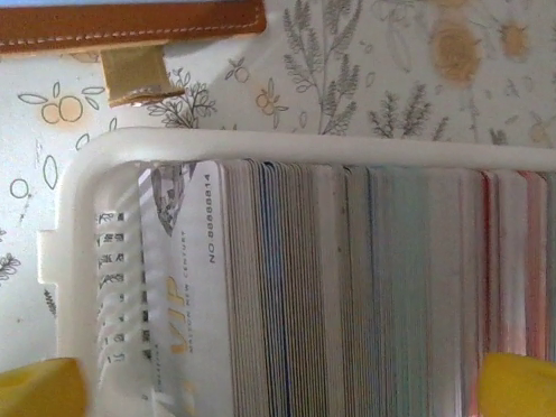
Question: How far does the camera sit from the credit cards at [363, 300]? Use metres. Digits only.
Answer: 0.128

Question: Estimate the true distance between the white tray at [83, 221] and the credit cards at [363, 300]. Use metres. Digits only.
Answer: 0.082

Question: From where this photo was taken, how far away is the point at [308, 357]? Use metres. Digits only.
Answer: 0.123

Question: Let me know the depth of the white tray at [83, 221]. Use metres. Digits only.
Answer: 0.118

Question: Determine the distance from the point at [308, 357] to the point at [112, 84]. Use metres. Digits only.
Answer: 0.111

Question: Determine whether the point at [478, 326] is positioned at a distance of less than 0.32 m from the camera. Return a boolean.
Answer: true

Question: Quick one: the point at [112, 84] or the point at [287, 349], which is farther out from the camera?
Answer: point at [112, 84]

